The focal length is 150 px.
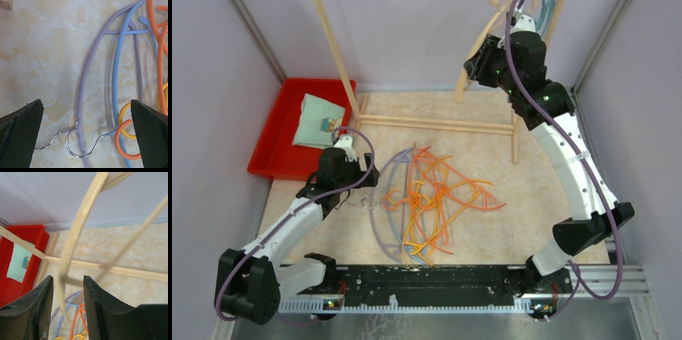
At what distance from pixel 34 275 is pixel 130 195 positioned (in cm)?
51.6

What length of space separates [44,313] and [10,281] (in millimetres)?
768

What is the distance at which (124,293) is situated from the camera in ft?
1.728

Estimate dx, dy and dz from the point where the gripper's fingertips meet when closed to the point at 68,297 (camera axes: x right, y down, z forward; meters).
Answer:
(-0.050, 0.145, 0.455)

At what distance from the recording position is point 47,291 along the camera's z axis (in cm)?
10.7

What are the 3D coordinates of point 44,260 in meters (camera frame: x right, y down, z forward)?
(-0.194, 0.021, 0.721)

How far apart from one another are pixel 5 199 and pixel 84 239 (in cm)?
40.2

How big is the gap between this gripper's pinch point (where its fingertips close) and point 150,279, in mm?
436

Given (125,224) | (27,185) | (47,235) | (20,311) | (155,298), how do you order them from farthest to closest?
1. (47,235)
2. (125,224)
3. (27,185)
4. (155,298)
5. (20,311)

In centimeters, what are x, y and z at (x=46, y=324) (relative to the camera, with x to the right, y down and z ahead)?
(-2.6, 4.8, 10.4)

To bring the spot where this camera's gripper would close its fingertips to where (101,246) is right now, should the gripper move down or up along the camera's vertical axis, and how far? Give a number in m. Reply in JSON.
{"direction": "up", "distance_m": 0.061}

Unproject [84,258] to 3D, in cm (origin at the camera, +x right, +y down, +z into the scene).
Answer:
(0.1, 1.0, 64.4)

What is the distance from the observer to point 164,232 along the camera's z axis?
55.2 centimetres

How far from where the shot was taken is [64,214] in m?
0.694

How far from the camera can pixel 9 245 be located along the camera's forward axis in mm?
847

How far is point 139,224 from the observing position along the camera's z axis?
603 millimetres

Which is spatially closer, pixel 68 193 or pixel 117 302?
pixel 117 302

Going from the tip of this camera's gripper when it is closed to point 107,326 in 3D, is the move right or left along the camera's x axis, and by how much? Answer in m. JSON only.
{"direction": "right", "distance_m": 0.023}

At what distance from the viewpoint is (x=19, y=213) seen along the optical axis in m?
0.754

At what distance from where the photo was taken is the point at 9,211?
0.745 m

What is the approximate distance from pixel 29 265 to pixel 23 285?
0.294 ft

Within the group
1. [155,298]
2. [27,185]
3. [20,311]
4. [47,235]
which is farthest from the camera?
[47,235]

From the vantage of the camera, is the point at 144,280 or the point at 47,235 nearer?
the point at 144,280

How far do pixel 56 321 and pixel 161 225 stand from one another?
533mm

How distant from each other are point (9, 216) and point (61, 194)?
38.4cm

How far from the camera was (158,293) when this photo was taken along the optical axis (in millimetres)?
488

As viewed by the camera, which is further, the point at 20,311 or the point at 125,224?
the point at 125,224
